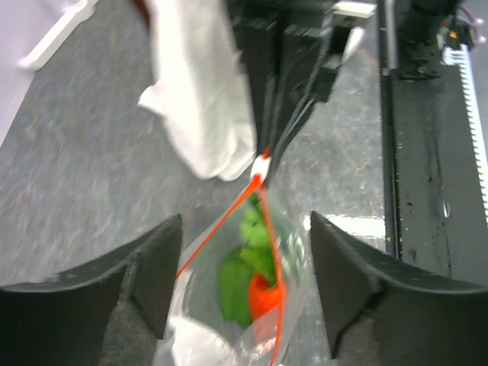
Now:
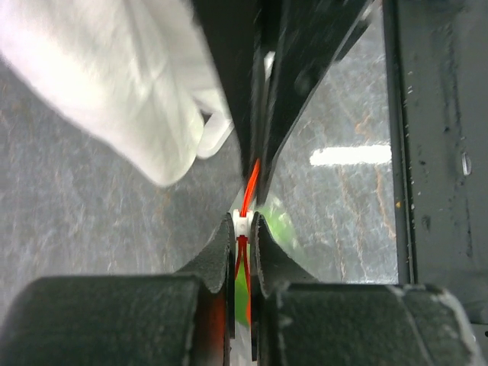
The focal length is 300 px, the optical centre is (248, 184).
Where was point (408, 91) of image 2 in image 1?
[398, 147]
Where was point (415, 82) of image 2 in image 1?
[405, 141]
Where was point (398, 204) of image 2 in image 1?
[389, 239]
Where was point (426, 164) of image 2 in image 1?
[413, 205]
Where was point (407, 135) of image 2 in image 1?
[397, 180]
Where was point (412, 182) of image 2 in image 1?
[400, 219]
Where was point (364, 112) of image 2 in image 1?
[362, 159]
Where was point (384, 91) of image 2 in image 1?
[379, 145]
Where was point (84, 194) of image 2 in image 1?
[115, 201]
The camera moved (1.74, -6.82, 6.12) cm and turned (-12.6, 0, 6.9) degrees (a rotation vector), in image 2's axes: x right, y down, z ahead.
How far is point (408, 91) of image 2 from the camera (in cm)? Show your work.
Same point in image 1: (398, 147)
Lens distortion: small
Without the rotation = (398, 147) rotated by (12.6, 0, -6.9) degrees = (397, 58)
Disparity in y = 58 - 91 = -33 px
Pixels from centre = 58 - 184 = -126 px
Depth = (focal length × move down - pixels from centre × move ahead) / disparity = (300 × (-6.82) - (-126) × 6.12) / (-33) = (-2046 - (-771.12)) / (-33) = -1274.88 / (-33) = 38.6 cm
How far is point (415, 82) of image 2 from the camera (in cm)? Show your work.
Same point in image 1: (405, 141)
Lens distortion: small
Without the rotation = (405, 141) rotated by (12.6, 0, -6.9) degrees = (405, 50)
Disparity in y = 50 - 82 = -32 px
Pixels from centre = 50 - 184 = -134 px
Depth = (focal length × move down - pixels from centre × move ahead) / disparity = (300 × (-6.82) - (-134) × 6.12) / (-32) = (-2046 - (-820.08)) / (-32) = -1225.92 / (-32) = 38.3 cm
